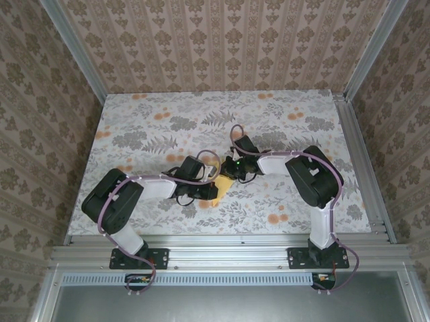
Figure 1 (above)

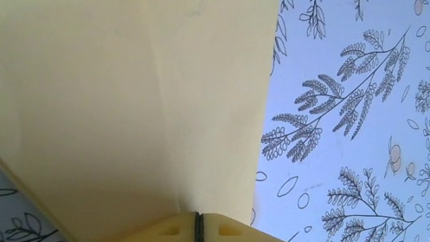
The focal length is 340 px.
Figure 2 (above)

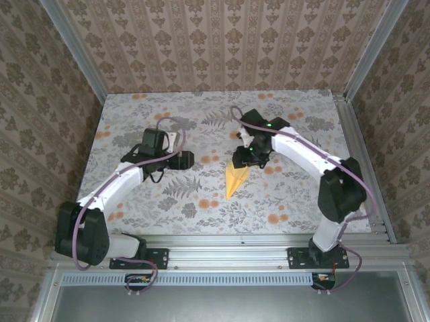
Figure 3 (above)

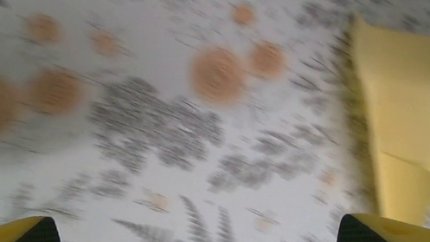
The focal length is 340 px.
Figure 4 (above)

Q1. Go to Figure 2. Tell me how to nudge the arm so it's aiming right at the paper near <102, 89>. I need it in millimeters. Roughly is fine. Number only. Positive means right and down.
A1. (-21, -43)

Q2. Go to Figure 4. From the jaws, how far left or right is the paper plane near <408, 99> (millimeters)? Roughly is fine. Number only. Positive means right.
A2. +166

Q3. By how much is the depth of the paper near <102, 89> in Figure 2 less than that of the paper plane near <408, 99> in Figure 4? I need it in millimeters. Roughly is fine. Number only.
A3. 186

